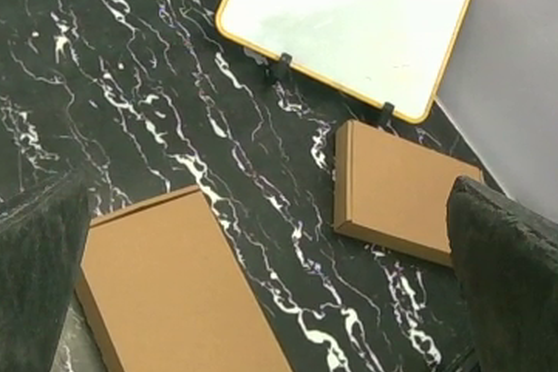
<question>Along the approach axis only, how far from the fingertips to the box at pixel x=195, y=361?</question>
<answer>0.075 metres ahead.</answer>
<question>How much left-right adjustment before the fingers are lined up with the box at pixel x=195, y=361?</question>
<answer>Roughly 0.060 metres left for the box at pixel x=195, y=361.</answer>
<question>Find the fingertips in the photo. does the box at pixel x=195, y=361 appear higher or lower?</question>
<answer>In the photo, the box at pixel x=195, y=361 appears lower than the fingertips.</answer>
